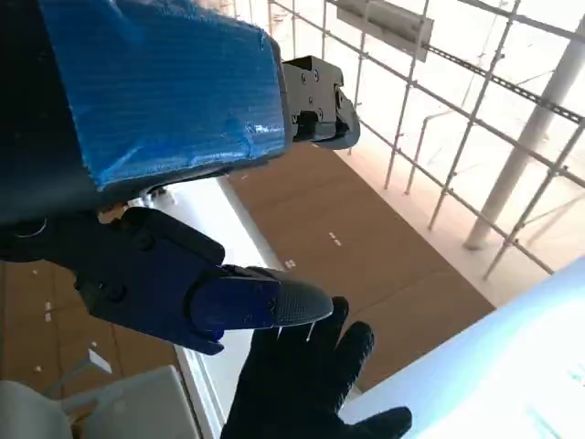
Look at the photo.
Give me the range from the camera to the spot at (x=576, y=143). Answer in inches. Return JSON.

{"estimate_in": 78.3}

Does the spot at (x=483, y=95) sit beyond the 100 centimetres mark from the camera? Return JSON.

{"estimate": true}

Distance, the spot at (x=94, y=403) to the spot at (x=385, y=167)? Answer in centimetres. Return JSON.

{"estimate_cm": 270.7}

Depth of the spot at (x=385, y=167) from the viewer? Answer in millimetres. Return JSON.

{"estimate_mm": 3200}

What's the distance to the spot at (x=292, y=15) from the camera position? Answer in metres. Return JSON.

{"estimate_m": 3.742}

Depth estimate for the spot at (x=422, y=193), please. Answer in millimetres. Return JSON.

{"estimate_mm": 2951}

